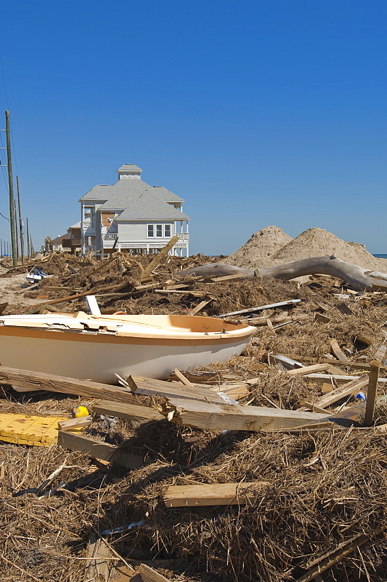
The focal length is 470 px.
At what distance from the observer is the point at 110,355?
6.65 metres

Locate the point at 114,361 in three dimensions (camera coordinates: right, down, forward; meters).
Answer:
(-1.14, 1.01, 6.71)

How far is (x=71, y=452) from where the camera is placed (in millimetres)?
4783

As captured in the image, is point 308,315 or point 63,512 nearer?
point 63,512

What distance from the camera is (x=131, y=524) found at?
3620 millimetres

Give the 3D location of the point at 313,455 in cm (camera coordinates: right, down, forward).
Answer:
(93, 127, 358)

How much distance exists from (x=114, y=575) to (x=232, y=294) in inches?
340

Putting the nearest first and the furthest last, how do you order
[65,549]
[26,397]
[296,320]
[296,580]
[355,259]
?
[296,580]
[65,549]
[26,397]
[296,320]
[355,259]

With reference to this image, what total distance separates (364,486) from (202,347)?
412 centimetres

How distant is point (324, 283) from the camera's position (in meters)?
14.6

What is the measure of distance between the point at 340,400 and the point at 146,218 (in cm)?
3563

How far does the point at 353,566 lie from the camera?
308cm

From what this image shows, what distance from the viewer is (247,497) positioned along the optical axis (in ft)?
10.7

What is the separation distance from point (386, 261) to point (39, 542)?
25.5 m

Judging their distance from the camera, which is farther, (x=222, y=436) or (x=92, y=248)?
(x=92, y=248)

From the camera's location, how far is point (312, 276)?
1608 centimetres

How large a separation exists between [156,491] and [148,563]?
0.50 m

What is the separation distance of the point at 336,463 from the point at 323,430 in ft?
1.20

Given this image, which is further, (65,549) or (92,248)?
(92,248)

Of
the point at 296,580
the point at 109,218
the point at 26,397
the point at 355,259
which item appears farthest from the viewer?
the point at 109,218

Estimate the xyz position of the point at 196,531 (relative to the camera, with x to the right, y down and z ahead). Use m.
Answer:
(0.02, 1.73, 3.30)

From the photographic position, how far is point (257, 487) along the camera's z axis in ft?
10.9

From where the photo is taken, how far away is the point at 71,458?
184 inches
